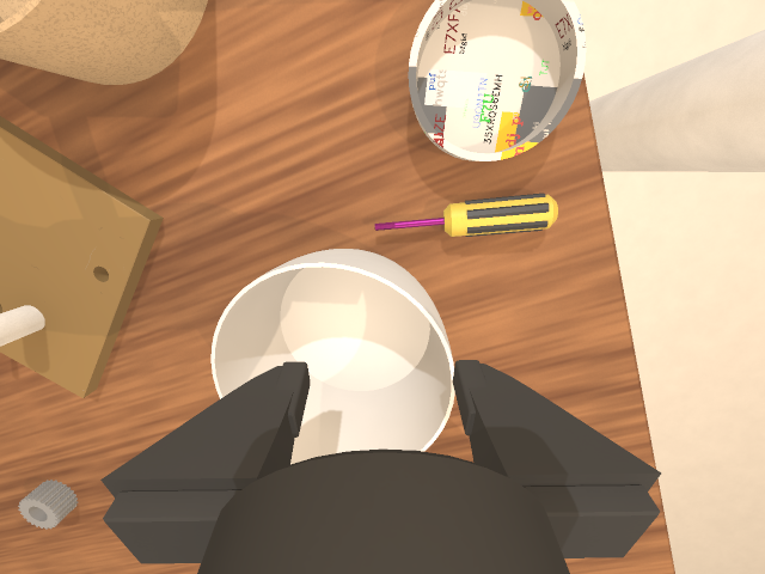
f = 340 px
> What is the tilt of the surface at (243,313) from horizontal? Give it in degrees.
~86°.
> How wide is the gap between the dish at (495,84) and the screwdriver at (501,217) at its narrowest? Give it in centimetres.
~1.6 centimeters.
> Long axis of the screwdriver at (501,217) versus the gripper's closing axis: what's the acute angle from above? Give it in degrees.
~6°.
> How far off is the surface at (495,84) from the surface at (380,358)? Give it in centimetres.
~14.6 centimeters.
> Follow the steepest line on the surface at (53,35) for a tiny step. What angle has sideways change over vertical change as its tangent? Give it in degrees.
~0°.
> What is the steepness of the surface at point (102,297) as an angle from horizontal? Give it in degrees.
~0°.
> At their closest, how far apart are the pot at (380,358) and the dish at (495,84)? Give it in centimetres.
~5.3 centimeters.
